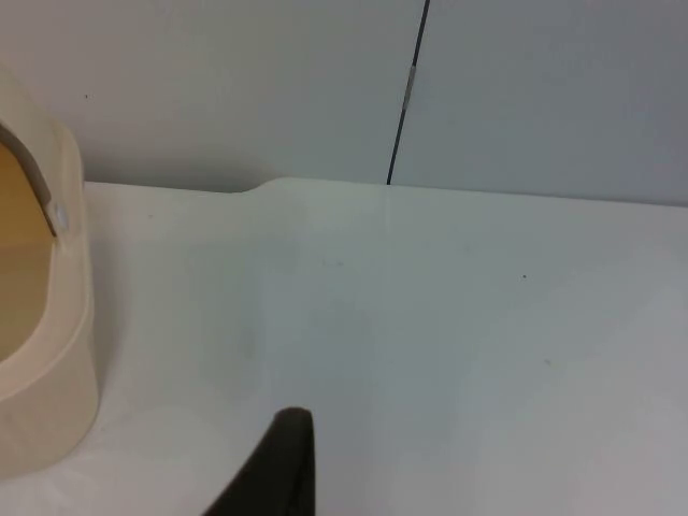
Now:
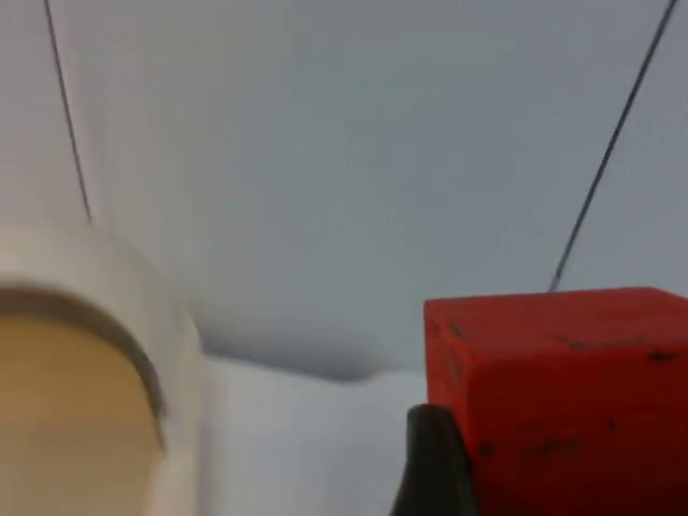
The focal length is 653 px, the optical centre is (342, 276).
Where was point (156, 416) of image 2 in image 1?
[42, 206]
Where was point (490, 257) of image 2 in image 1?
[349, 47]
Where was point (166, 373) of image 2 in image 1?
[44, 167]
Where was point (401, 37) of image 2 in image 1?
out of view
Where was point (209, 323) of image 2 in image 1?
[89, 147]
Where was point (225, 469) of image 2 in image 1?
[127, 274]
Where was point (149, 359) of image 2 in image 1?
[23, 147]
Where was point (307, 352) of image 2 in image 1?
[193, 167]
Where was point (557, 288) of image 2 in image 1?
[412, 73]
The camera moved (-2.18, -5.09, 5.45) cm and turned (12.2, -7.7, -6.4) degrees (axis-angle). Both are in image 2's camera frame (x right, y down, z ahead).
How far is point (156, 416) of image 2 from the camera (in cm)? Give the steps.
Same point in image 1: (42, 206)
Lens distortion: small
Corrected for the turn = (42, 206) rotated by (-12.2, 7.7, 6.4) degrees = (145, 319)
Disparity in y = 319 − 416 = -97 px
Pixels from centre = 319 − 276 = 43 px
Depth = (focal length × move down − pixels from centre × move ahead) / disparity = (653 × (-5.09) − 43 × 5.45) / (-97) = (-3323.77 − 234.35) / (-97) = -3558.12 / (-97) = 36.7 cm
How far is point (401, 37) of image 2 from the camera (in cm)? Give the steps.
Same point in image 1: out of view, so can't triangulate
Depth by eye ≈ 41.4 cm
